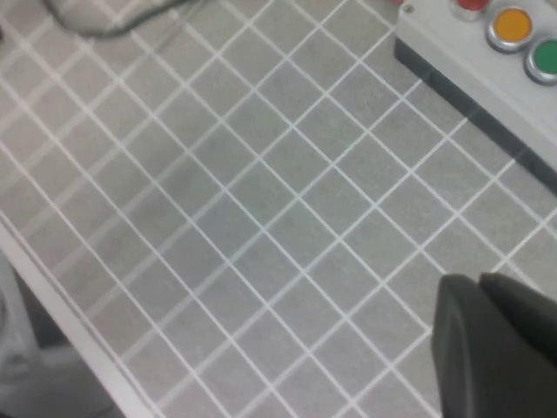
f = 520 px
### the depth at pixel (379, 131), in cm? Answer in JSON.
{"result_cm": 43.3}

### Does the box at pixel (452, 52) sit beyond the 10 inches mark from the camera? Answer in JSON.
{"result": true}

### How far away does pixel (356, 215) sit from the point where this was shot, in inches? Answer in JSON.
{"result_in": 16.7}

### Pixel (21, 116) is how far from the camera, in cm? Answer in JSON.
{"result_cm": 49.0}

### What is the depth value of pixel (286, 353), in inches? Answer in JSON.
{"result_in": 16.3}

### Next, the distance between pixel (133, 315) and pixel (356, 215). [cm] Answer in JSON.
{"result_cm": 20.2}

